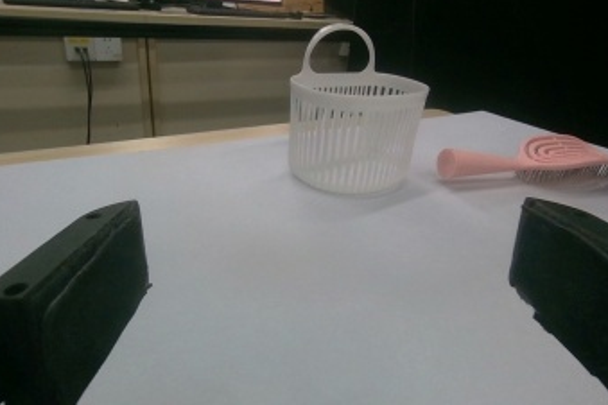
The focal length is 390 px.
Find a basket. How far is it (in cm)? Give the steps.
Position in the image: (356, 131)
Opposite edges: (290, 95), (417, 128)
Apparent size = √((417 - 290)² + (128 - 95)²) = 131 px
Actual size ≈ 11.9 cm
Depth = focal length · actual size / apparent size = 390 · 11.9 / 131 = 35.4 cm
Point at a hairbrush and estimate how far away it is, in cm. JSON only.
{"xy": [535, 160], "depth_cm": 41.5}
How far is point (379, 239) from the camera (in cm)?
30.1
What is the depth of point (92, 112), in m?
1.36
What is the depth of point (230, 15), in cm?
143.7
